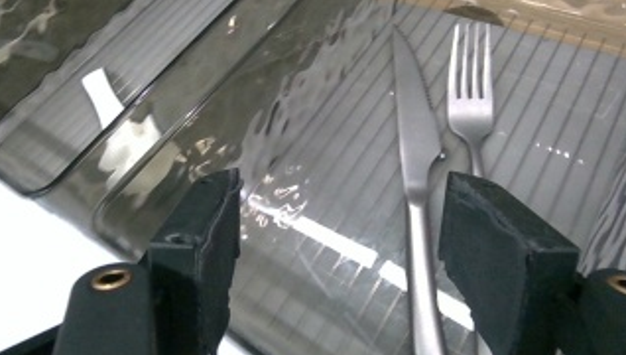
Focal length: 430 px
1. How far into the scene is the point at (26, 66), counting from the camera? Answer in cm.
28 cm
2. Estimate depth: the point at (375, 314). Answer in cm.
19 cm
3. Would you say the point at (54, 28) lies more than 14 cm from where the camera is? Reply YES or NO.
YES
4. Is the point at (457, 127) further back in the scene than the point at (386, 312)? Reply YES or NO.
YES
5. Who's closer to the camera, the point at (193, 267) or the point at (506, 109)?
the point at (193, 267)
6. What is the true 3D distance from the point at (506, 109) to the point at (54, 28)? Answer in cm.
29 cm
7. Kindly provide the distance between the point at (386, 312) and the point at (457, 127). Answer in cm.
11 cm
